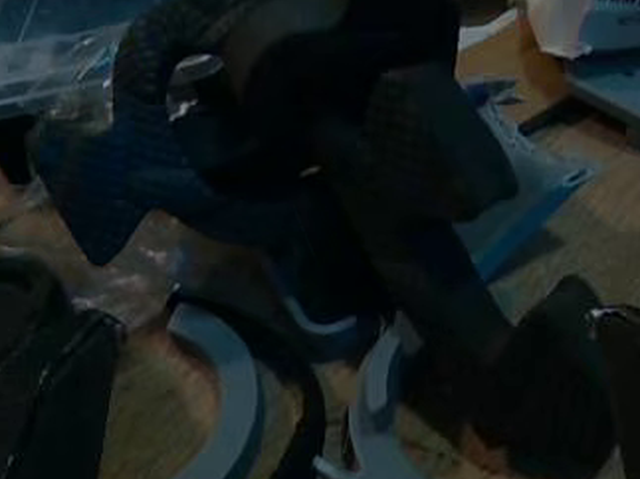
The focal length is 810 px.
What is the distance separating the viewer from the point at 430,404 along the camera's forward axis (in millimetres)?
186

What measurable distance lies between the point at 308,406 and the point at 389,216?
50mm

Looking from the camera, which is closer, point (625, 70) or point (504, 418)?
point (504, 418)

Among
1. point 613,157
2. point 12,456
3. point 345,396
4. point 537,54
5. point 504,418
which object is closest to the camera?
point 12,456

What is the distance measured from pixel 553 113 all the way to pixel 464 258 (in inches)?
3.88

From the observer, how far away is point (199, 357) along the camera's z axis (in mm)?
207

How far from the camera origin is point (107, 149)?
183 millimetres

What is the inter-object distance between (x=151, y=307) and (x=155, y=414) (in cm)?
2.8

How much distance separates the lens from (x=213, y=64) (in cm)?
18.5

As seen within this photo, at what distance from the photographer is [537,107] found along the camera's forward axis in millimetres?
251

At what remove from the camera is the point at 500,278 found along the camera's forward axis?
21.0 cm

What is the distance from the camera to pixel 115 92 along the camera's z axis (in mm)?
184

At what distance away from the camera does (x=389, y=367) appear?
0.18 m

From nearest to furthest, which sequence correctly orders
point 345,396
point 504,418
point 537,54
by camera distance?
point 504,418 < point 345,396 < point 537,54

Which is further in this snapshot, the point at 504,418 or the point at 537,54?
the point at 537,54

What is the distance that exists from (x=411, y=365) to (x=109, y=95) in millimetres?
94

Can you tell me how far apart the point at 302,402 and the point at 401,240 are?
0.161 ft

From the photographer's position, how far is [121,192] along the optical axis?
7.28 inches

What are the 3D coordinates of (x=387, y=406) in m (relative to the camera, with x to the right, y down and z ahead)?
(0.014, 0.036, 0.174)

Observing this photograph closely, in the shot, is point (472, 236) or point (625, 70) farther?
point (625, 70)

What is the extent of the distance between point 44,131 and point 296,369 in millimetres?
81

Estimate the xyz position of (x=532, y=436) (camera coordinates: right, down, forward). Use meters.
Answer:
(0.043, 0.040, 0.163)

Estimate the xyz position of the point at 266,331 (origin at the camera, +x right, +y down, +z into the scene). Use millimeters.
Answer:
(-13, 23, 203)
